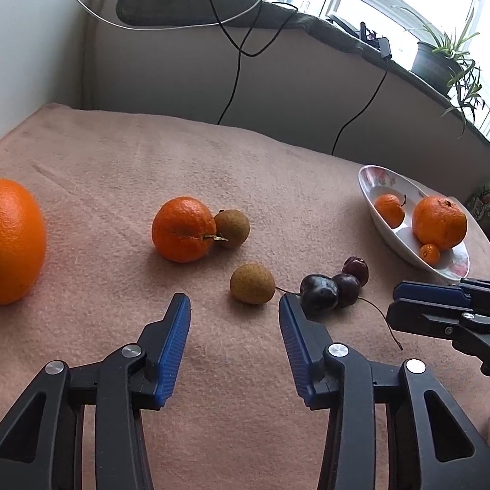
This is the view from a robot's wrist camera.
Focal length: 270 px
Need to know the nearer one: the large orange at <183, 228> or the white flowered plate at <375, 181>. the large orange
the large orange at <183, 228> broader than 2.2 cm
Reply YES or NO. YES
